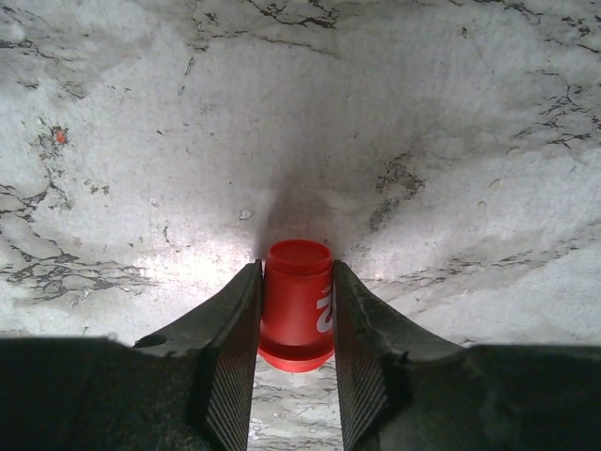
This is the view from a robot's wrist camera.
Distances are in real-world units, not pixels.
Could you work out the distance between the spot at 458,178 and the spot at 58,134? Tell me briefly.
0.147m or so.
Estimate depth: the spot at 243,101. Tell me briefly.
It's roughly 0.124m from the lens.
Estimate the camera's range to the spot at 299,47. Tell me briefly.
Maybe 0.116m.
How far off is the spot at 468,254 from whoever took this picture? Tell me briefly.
0.152m or so.
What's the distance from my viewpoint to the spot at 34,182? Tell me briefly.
The depth is 0.142m.
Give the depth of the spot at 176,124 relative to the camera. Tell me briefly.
I'd estimate 0.129m.
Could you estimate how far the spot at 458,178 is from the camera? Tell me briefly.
Estimated at 0.136m.
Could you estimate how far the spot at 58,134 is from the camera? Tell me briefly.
0.132m or so.
